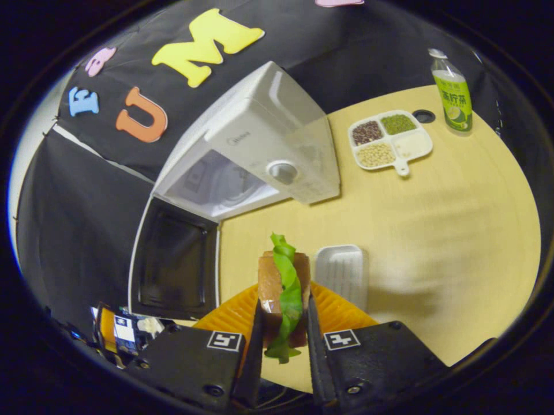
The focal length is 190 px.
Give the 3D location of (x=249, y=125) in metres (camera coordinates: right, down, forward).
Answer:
(-0.030, -0.103, 0.185)

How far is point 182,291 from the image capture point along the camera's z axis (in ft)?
1.282

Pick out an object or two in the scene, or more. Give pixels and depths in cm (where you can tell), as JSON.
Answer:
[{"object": "light wooden table", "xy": [456, 230]}, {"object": "small white ribbed tray", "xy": [341, 271], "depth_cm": 25.2}]

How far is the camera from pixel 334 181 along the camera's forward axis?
0.307 meters

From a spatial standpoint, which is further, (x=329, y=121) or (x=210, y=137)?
(x=329, y=121)

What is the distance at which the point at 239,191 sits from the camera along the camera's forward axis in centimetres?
46.1

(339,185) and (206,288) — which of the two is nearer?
(339,185)

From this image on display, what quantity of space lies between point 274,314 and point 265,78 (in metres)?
0.332

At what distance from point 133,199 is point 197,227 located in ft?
2.163

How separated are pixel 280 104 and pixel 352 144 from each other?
194mm

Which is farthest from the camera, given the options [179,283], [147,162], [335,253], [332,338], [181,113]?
[147,162]

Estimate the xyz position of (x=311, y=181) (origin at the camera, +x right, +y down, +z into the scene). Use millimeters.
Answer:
(55, -46, 284)

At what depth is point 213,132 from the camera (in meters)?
0.197

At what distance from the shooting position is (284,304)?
0.099m

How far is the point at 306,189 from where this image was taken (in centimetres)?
30.4

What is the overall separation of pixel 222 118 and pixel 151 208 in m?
0.358

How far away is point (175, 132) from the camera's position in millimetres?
663

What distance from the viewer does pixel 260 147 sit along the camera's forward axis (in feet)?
0.719
